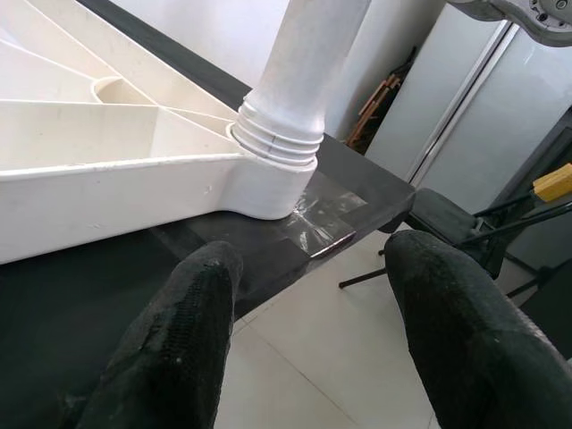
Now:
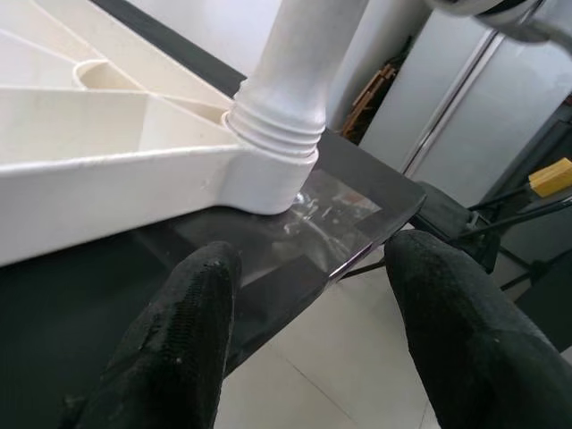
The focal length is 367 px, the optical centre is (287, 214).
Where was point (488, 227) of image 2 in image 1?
[492, 232]
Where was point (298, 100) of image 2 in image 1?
[295, 113]
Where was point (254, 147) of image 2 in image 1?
[255, 156]
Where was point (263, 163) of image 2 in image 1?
[265, 169]
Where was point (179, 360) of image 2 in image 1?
on the gripper
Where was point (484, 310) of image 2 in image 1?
on the gripper
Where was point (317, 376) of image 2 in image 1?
[323, 381]
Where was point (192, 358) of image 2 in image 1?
on the gripper
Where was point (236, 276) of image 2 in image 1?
on the gripper
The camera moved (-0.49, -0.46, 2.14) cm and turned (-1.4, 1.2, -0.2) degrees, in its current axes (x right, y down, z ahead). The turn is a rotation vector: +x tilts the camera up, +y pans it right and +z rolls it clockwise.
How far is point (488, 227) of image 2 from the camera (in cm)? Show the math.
Same point in image 1: (492, 232)
Lens distortion: small
Corrected for the turn = (492, 232) rotated by (1.4, -1.2, 0.2) degrees = (482, 224)
Disparity in x = 482 - 488 = -6 px, too small to triangulate
Estimated depth ≈ 103.6 cm
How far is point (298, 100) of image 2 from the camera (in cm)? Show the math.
Same point in image 1: (295, 113)
Lens distortion: small
Corrected for the turn = (295, 113) rotated by (1.4, -1.2, 0.2) degrees = (288, 103)
Disparity in x = 288 - 298 = -10 px
Pixels from centre = 288 - 287 = 1 px
Depth = (focal length * move right - pixels from centre * move ahead) / disparity = (367 * (-0.49) - 1 * 2.14) / (-10) = (-179.83 - 2.14) / (-10) = -181.97 / (-10) = 18.2 cm
